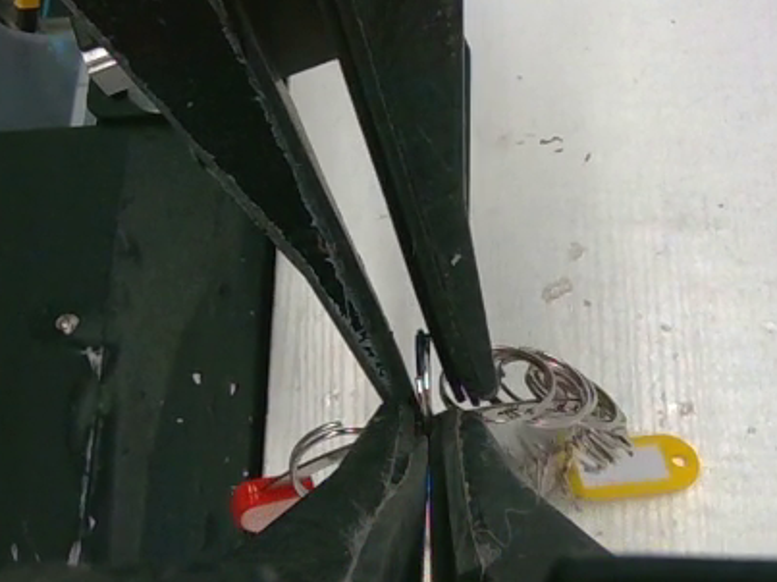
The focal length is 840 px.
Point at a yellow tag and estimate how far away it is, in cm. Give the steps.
Location: (656, 471)
Edges: (567, 475), (697, 459)
Size in the image = √((697 − 567)² + (475 − 459)²) = 131 px
Actual size ≈ 4.6 cm
Distance = focal length × actual size / size in the image = 840 × 4.6 / 131 = 29.5 cm
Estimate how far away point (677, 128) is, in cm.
32.7
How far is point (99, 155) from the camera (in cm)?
34.7
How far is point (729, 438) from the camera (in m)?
0.291
